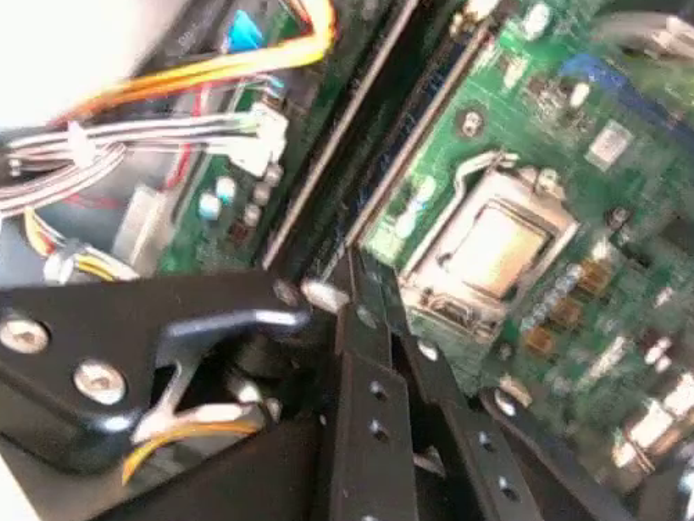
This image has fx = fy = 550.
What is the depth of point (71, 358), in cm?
7.4
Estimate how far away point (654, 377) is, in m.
0.264
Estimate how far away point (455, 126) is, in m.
0.206
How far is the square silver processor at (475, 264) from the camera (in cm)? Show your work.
True size ≈ 6.5 cm
Endpoints: (436, 314), (535, 191)
Size in pixels = √((535 − 436)² + (314 − 191)²) = 158 px
Depth = focal length × true size / size in pixels = 550 × 6.5 / 158 = 22.6 cm
